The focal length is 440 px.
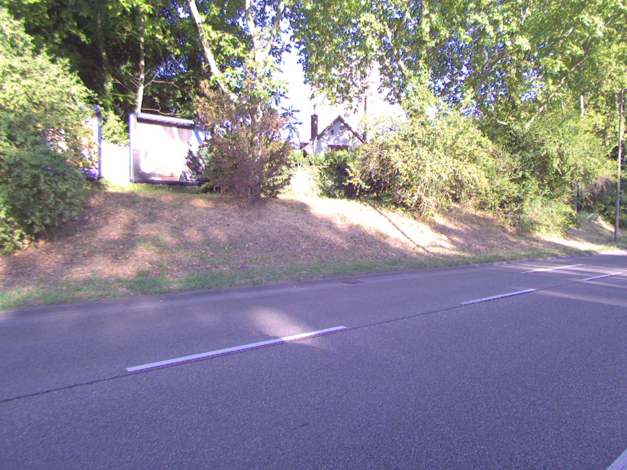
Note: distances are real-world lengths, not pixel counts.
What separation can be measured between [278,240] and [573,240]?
20561mm

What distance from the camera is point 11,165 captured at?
362 inches

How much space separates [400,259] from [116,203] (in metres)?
9.20

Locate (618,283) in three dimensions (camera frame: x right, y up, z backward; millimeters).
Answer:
(7515, -1154, -10757)

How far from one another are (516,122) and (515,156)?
3449mm

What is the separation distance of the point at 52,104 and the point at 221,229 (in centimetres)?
567

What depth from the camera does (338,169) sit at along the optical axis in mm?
26225

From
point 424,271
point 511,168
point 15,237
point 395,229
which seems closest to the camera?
point 15,237

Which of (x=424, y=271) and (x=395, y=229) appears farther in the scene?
(x=395, y=229)

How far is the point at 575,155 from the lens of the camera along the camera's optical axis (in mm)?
24068

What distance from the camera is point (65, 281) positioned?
8956 millimetres

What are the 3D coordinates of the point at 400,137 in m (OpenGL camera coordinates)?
(4.35, 4.69, -21.82)

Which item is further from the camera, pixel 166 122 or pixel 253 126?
pixel 166 122

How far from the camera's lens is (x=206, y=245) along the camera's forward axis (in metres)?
13.0

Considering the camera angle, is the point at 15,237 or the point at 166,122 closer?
the point at 15,237

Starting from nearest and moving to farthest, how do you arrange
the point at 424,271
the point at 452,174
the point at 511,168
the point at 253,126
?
the point at 424,271 < the point at 253,126 < the point at 452,174 < the point at 511,168

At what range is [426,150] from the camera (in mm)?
18644

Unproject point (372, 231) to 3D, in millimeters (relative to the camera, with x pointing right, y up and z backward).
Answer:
(2447, 151, -18094)

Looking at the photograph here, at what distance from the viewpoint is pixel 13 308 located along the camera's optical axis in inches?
281

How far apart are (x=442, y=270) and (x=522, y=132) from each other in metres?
18.9

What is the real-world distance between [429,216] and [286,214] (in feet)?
27.2

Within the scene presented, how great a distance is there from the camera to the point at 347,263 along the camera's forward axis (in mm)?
12966

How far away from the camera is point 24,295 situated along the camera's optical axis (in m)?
7.84
